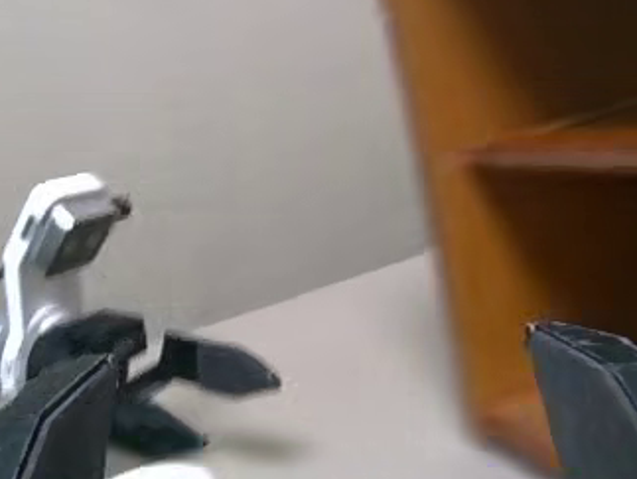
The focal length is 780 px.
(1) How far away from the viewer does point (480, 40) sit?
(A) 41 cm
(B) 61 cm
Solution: (A) 41 cm
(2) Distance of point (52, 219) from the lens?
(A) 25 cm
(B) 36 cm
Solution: (B) 36 cm
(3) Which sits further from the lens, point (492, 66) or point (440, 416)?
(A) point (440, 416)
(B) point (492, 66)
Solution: (A) point (440, 416)
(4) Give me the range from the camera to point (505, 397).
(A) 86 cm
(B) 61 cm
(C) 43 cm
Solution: (C) 43 cm
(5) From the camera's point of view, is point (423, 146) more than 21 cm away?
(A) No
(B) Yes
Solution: (B) Yes
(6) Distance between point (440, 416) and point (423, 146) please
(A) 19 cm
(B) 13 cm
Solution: (A) 19 cm
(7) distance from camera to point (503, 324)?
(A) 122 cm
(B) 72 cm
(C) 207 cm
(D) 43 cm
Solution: (D) 43 cm
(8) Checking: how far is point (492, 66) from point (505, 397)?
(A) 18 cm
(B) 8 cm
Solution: (A) 18 cm
